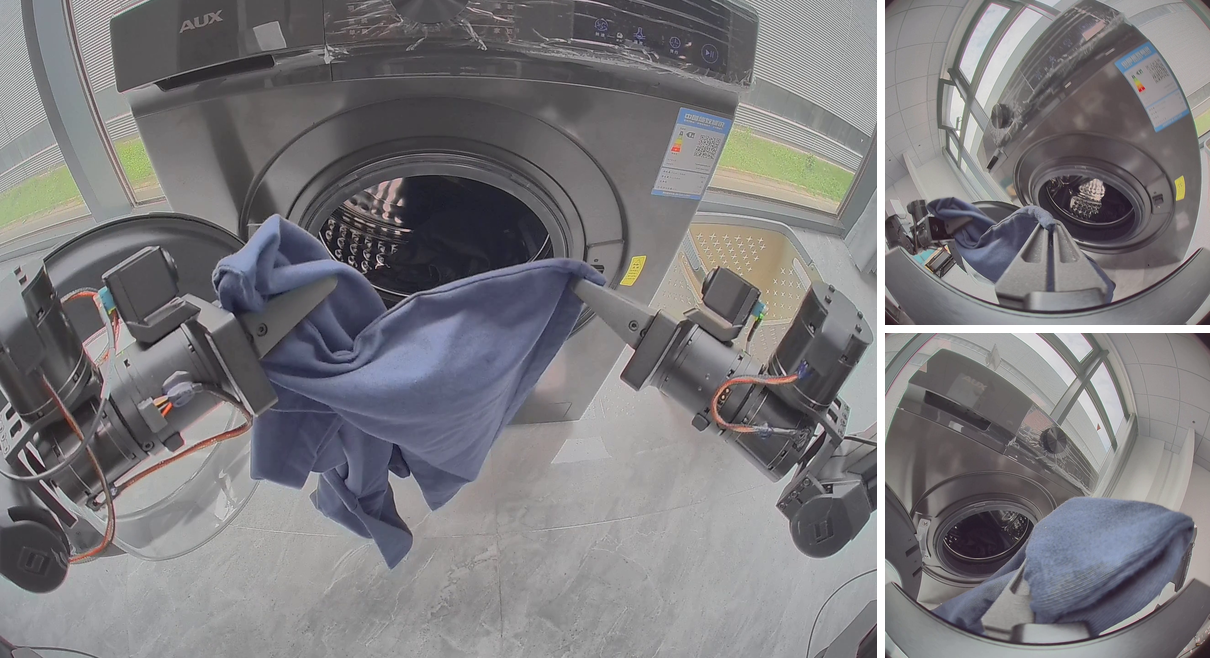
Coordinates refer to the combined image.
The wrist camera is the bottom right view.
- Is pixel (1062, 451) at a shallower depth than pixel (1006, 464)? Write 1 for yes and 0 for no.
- 0
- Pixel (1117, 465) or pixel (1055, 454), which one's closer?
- The closer one is pixel (1055, 454).
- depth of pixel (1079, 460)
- Pixel (1079, 460) sits about 0.308 meters away.
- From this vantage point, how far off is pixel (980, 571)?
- The camera is 0.306 meters from pixel (980, 571).
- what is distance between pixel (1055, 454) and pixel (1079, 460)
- Estimated: 0.105 meters.
